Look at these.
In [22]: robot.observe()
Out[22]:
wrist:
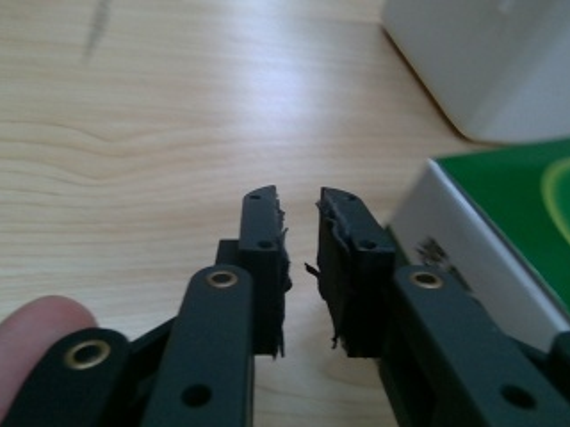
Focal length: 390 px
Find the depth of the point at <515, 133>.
235mm from the camera.
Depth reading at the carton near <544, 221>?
Looks like 121mm.
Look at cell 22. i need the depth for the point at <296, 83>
It's 253mm away.
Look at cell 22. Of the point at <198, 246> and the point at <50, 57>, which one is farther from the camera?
The point at <50, 57> is further.
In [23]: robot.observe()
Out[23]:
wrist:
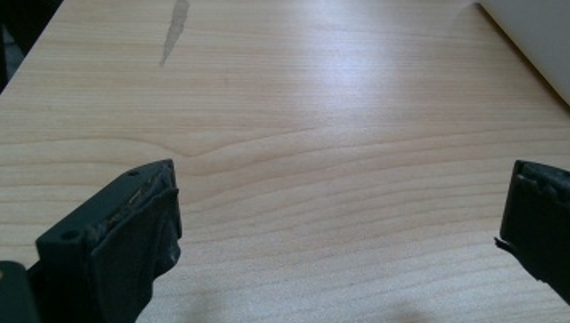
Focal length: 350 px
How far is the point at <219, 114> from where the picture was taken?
172mm from the camera.
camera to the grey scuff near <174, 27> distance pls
About 221mm from the camera.
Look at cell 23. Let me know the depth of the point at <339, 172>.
The camera is 150mm from the point at <339, 172>.
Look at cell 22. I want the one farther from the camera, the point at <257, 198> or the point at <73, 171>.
The point at <73, 171>, by depth.
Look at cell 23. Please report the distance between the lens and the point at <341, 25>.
Looks like 236mm.
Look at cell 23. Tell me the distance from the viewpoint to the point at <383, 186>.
Roughly 146mm from the viewpoint.
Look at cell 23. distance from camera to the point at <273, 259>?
About 123mm.
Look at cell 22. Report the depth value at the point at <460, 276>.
It's about 128mm away.
